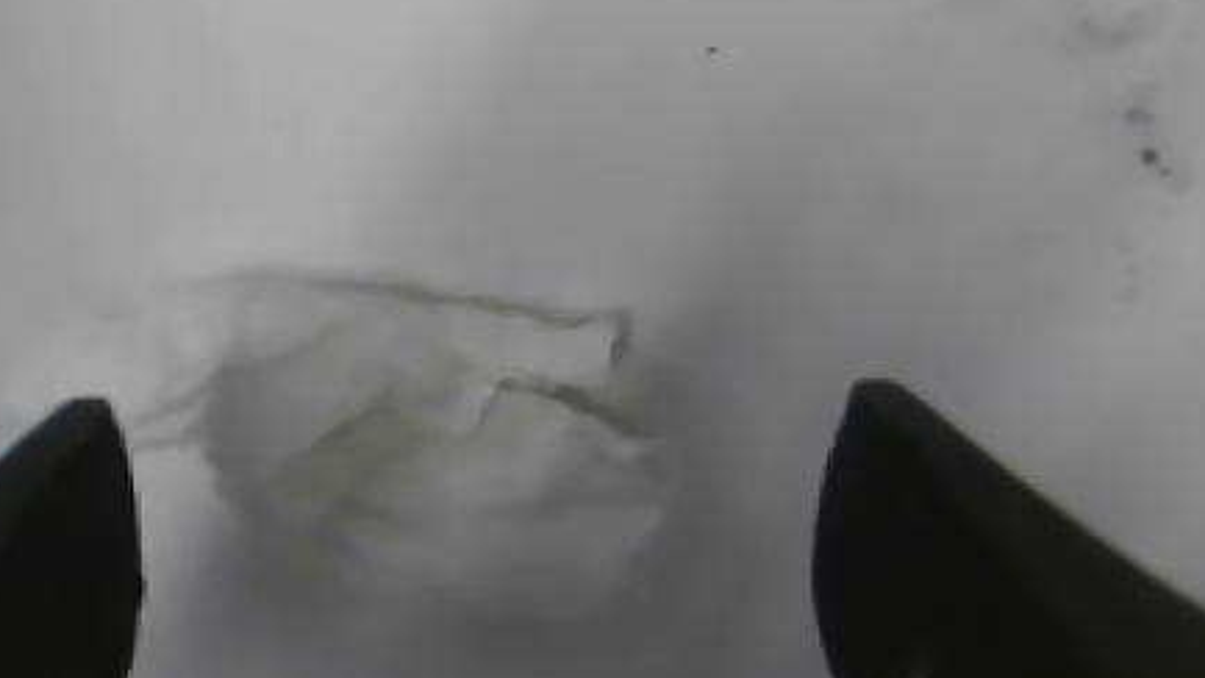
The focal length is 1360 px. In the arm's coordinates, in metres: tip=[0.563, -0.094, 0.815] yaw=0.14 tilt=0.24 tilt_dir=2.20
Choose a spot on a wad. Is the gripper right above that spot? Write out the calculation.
Wad: pixel (406, 448)
Spot straight below the gripper: (504, 398)
Offset right in the picture ≈ -0.011 m
Offset up in the picture ≈ -0.008 m
Picture right, in the arm's axes = (cos(yaw), sin(yaw)) = (cos(0.14), sin(0.14)) = (0.990, 0.140)
Picture up, in the arm's axes = (-sin(yaw), cos(yaw)) = (-0.140, 0.990)
Move = offset right * picture right + offset up * picture up = -0.011 * (0.990, 0.140) + (-0.008) * (-0.140, 0.990) = (-0.010, -0.009) m
Target = tip + move = (0.563, -0.094) + (-0.010, -0.009) = (0.553, -0.103) m
Distance to move = sqrt((-0.010)^2 + (-0.009)^2) = 0.013 m
Lined up (within 0.02 m)? 0.013 < 0.02, so yes
